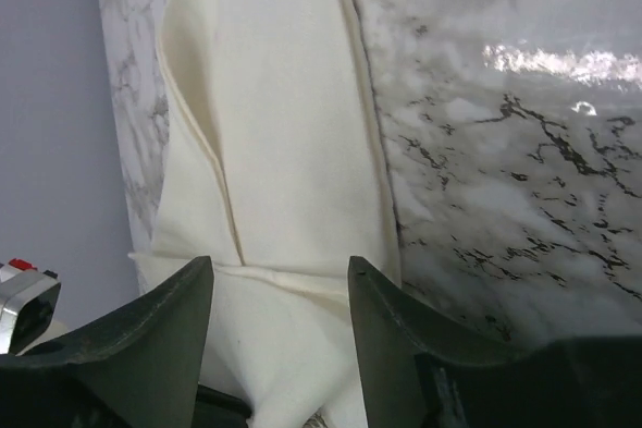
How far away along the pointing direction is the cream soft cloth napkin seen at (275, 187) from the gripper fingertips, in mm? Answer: 62 mm
